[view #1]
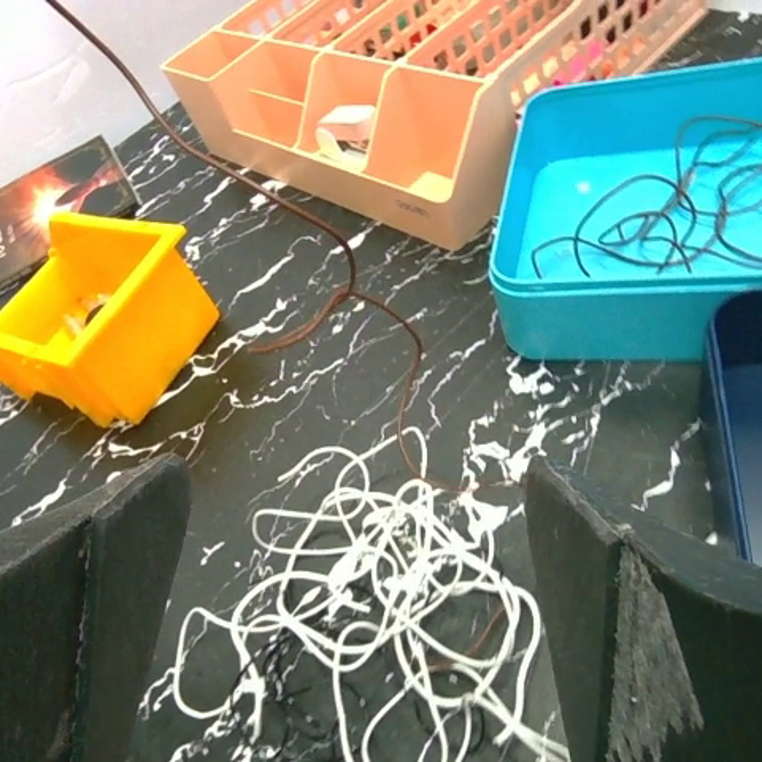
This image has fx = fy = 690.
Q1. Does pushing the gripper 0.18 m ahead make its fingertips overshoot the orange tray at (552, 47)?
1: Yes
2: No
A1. 2

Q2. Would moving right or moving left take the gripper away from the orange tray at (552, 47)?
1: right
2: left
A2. 2

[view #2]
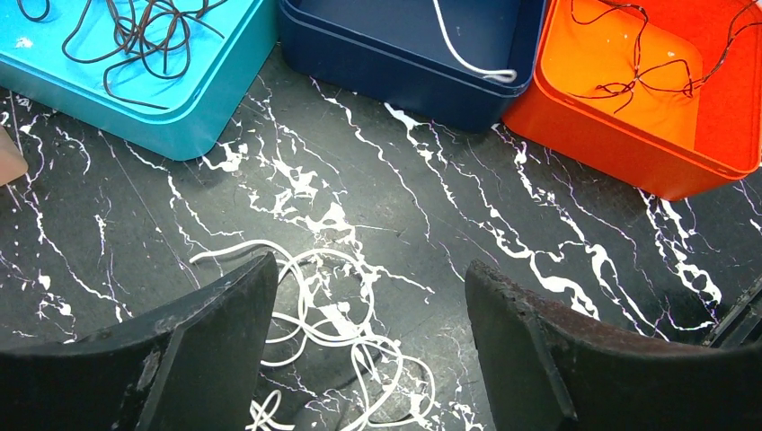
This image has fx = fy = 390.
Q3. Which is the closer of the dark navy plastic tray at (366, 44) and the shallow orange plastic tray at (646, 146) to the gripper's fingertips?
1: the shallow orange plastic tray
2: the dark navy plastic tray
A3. 2

